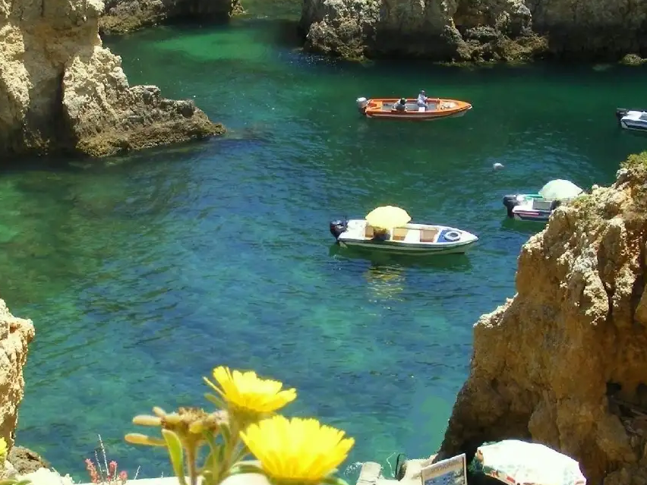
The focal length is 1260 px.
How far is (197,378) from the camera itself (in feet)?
84.6

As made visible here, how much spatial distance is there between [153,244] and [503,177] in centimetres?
1103

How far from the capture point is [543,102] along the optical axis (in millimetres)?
43648

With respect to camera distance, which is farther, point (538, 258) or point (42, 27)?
point (42, 27)

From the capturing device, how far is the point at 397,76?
152ft

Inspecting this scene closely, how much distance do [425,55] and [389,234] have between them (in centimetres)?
1731

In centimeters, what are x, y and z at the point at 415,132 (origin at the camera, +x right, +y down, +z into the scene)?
(296, -355, 4083)

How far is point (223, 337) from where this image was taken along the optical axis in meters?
27.5

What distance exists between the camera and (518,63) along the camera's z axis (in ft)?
156

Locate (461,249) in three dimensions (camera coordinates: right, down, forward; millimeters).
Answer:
(3473, 172, 32171)

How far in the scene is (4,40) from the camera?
3569cm

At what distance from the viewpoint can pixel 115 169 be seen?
3635cm

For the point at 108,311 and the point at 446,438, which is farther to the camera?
the point at 108,311

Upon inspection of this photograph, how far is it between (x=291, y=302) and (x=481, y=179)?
32.6ft

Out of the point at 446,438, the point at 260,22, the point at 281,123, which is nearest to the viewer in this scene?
the point at 446,438

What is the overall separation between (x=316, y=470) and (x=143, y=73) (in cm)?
4424

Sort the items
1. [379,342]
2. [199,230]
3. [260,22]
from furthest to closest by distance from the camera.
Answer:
[260,22], [199,230], [379,342]

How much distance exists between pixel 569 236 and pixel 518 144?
20792 millimetres

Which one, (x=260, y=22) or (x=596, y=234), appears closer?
(x=596, y=234)

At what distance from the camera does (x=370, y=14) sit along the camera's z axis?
47.7m

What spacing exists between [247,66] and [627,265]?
30146mm

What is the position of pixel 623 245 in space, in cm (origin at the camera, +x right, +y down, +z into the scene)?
(431, 4, 1846)

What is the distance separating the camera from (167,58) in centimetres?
4812
